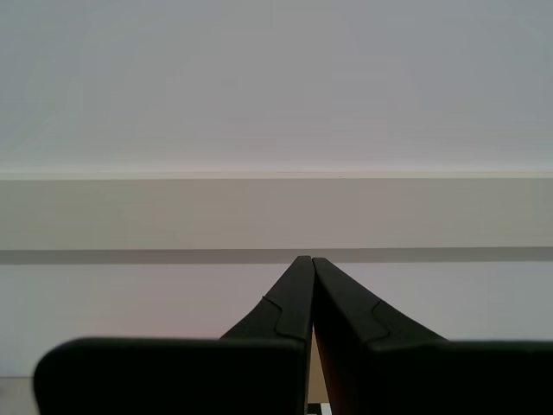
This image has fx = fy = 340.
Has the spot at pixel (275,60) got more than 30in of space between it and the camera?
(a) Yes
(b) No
b
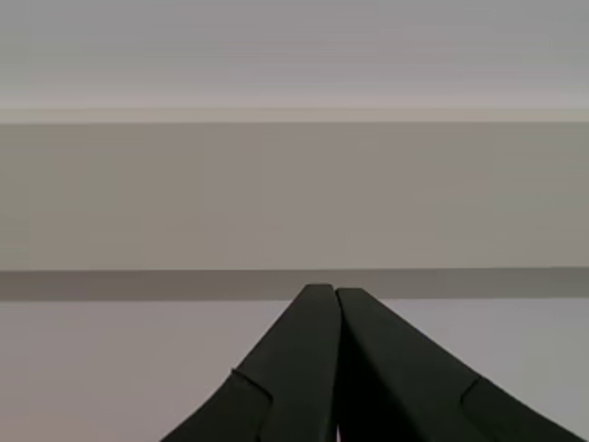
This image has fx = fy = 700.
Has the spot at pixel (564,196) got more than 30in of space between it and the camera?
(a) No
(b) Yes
a
